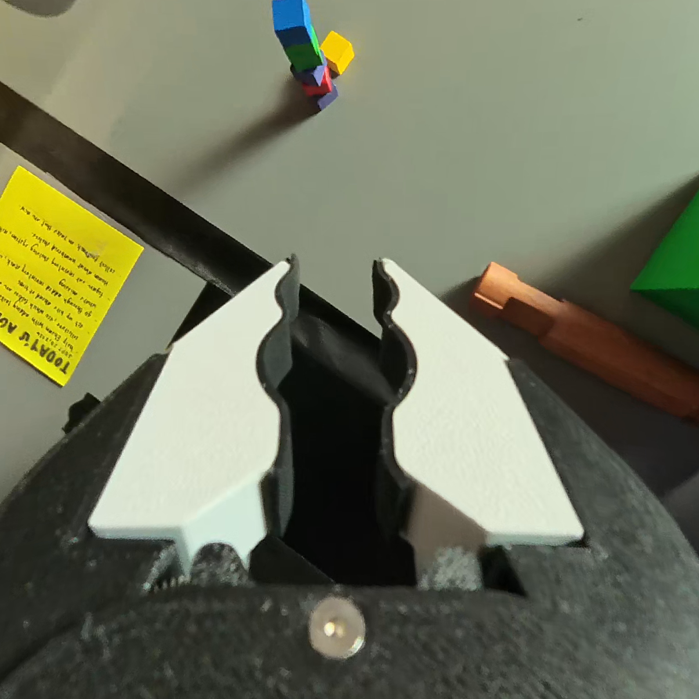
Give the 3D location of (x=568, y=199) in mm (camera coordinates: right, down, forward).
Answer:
(90, -63, 188)

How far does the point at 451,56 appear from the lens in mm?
186

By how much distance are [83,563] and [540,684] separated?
5.4cm

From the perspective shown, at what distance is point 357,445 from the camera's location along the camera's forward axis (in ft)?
0.691

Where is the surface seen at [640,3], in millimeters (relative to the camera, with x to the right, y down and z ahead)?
(116, -139, 175)

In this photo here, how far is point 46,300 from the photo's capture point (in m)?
0.221

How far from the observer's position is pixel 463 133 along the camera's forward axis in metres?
0.189

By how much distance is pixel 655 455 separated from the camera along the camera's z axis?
0.643ft

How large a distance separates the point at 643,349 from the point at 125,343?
0.718 ft

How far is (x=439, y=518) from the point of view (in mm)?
71

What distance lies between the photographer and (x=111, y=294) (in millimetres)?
217

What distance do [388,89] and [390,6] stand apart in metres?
0.035

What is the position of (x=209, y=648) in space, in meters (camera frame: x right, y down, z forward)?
(-0.015, 0.030, 0.051)

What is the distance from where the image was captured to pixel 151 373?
0.089m

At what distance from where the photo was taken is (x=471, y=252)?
0.195 meters
